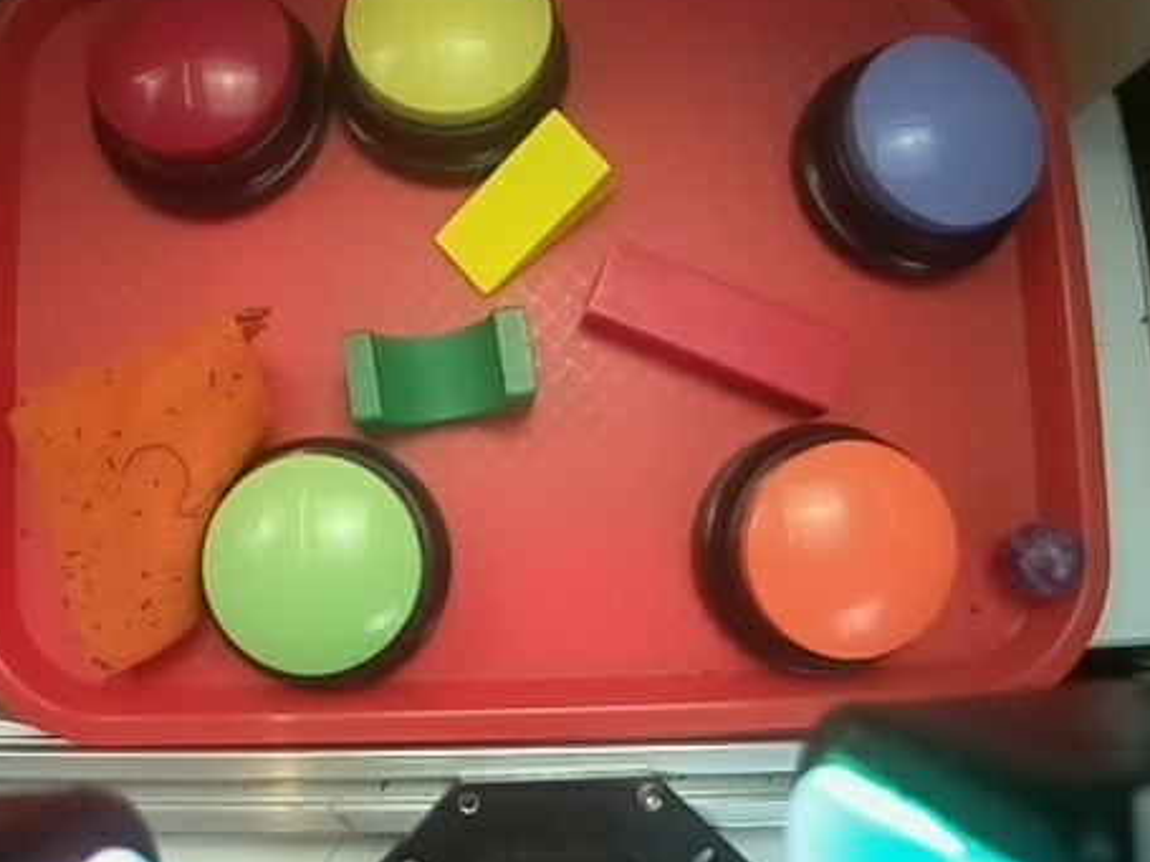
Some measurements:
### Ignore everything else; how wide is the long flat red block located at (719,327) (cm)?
About 3.1cm

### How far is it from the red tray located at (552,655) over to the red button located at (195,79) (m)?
About 0.230m

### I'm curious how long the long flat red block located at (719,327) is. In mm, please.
About 89mm

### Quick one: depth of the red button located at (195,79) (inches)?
About 10.6in

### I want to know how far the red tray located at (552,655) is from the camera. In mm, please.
About 297mm

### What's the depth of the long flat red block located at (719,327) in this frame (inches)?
About 11.2in

